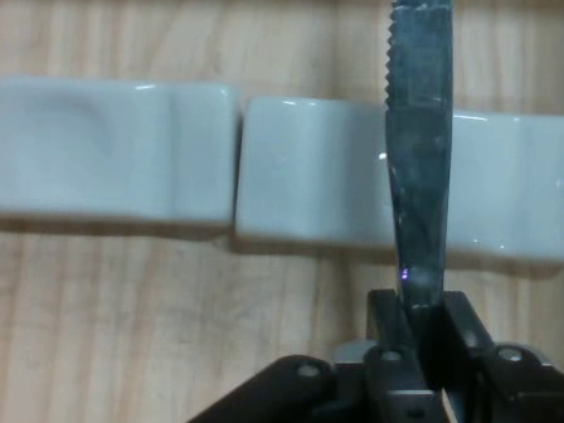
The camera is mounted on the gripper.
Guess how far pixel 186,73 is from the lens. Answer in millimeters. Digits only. 268
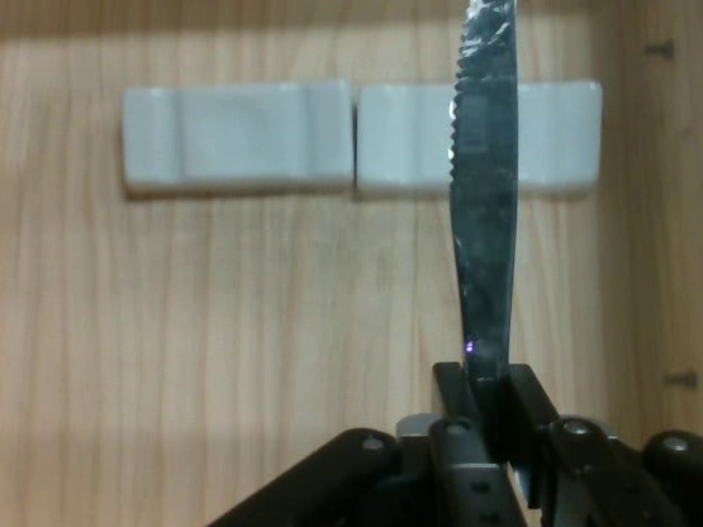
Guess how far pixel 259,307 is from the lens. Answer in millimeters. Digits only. 365
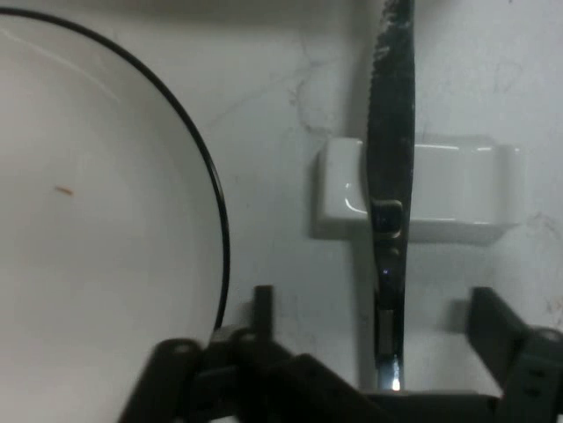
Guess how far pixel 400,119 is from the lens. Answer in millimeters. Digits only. 189
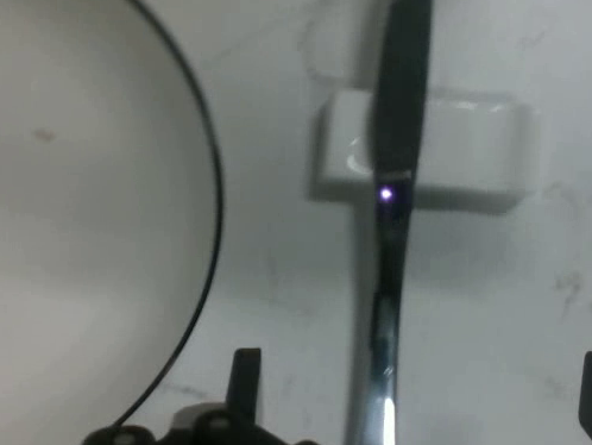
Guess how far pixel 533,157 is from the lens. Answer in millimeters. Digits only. 240
